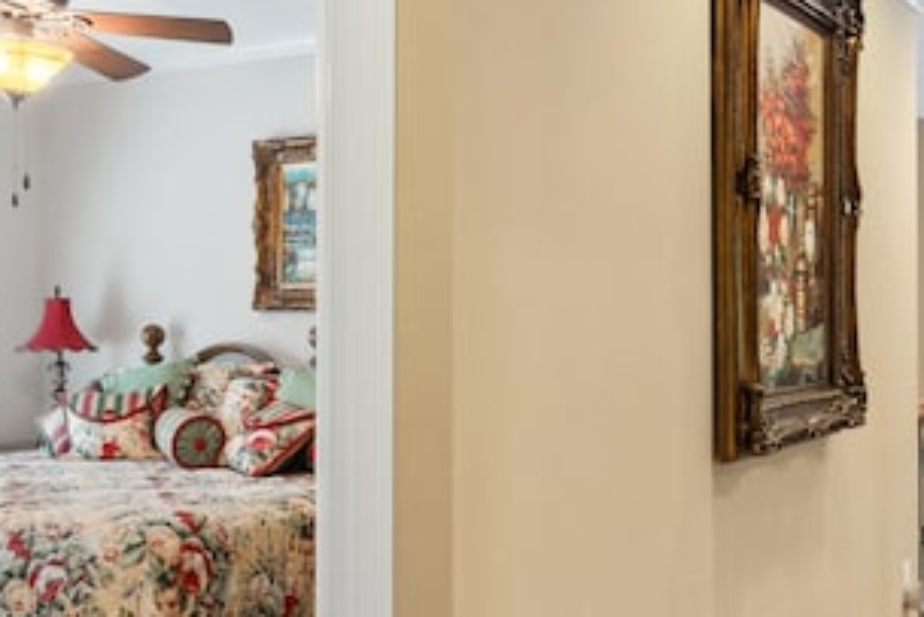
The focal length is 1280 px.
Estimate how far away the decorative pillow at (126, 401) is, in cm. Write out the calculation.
Endpoints: (71, 404), (168, 403)
True size ≈ 38.6 cm
Apparent size = √((168 - 71)² + (404 - 403)²) = 97 px
Depth = focal length × true size / apparent size = 1280 × 38.6 / 97 = 509.4 cm
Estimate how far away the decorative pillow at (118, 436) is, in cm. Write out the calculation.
Endpoints: (67, 436), (153, 437)
True size ≈ 33.5 cm
Apparent size = √((153 - 67)² + (437 - 436)²) = 86 px
Depth = focal length × true size / apparent size = 1280 × 33.5 / 86 = 498.6 cm
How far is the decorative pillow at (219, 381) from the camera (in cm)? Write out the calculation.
Endpoints: (189, 379), (277, 382)
True size ≈ 35.8 cm
Apparent size = √((277 - 189)² + (382 - 379)²) = 88 px
Depth = focal length × true size / apparent size = 1280 × 35.8 / 88 = 520.7 cm
